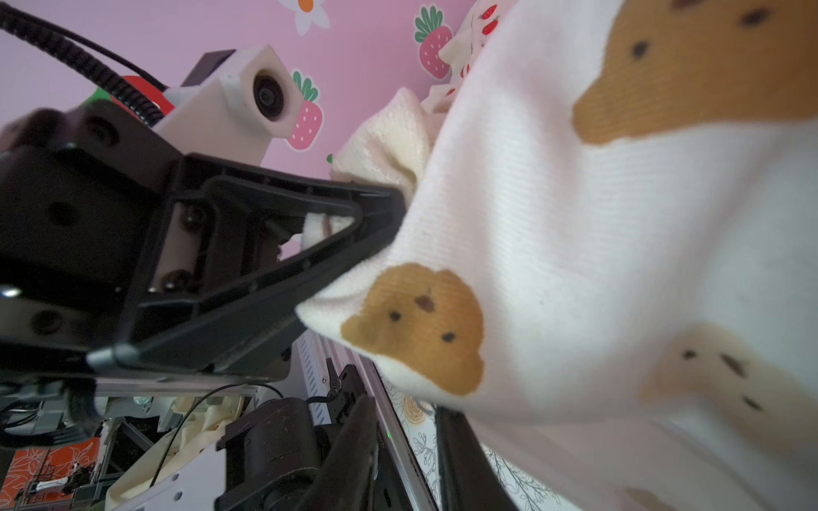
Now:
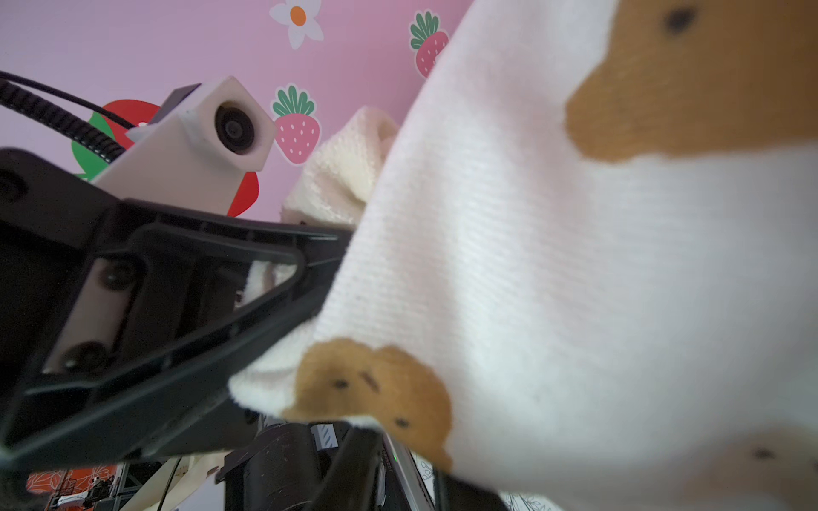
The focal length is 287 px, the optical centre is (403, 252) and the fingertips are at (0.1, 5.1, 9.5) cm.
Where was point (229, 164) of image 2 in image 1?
[263, 128]
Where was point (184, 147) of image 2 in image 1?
[223, 111]
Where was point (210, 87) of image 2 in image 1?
[248, 54]
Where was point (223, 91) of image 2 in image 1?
[261, 59]
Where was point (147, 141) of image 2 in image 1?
[192, 101]
